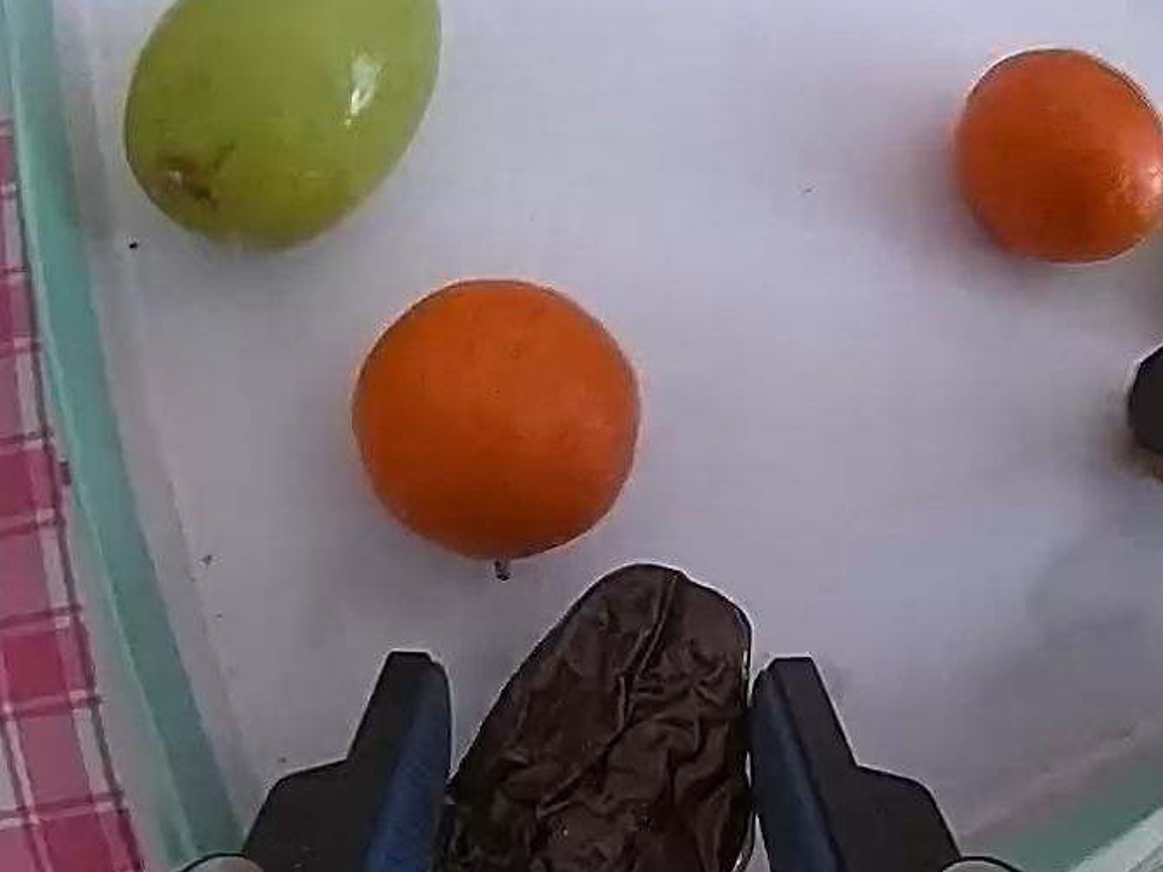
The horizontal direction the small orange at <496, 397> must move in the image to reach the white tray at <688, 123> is right.
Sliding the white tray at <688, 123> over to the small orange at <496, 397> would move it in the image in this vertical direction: down.
